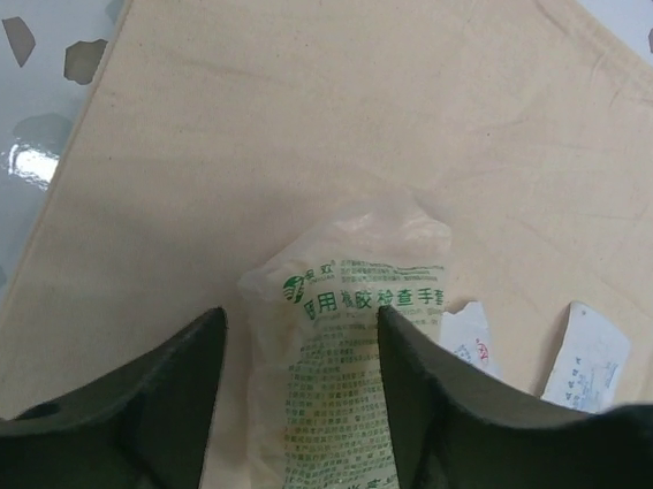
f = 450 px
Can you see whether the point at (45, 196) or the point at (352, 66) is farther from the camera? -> The point at (352, 66)
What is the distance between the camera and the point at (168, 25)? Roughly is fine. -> 139 mm
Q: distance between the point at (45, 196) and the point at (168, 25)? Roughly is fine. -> 65 mm
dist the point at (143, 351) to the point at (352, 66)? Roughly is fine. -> 124 mm
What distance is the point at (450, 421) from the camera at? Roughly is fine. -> 68 mm
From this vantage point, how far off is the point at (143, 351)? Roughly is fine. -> 147 mm
